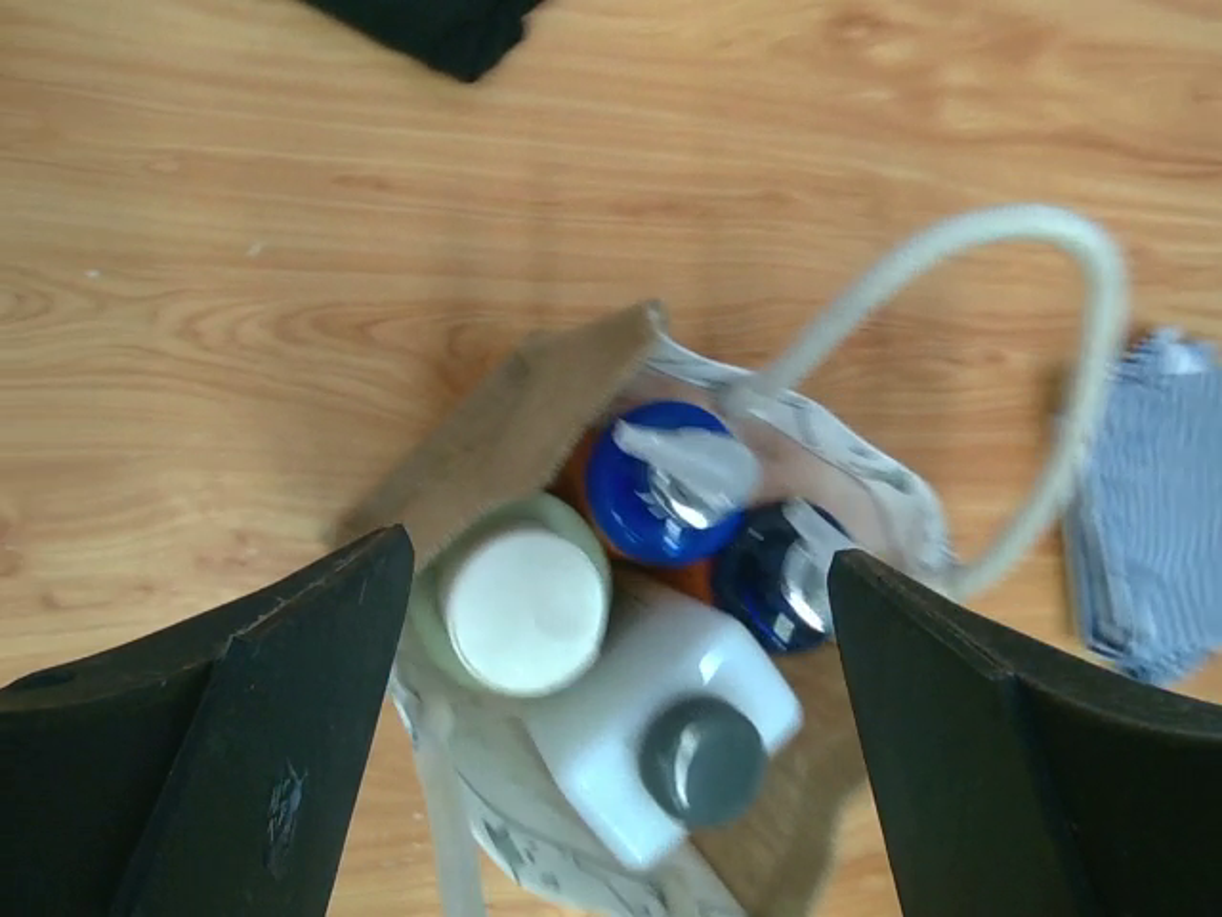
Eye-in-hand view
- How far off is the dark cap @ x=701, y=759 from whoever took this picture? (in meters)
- 0.207m, roughly.
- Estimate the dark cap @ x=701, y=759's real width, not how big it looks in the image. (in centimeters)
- Probably around 3.5cm.
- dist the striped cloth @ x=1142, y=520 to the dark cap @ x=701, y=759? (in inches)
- That's roughly 16.2in.
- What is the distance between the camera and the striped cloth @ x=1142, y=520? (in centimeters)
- The depth is 47.2cm.
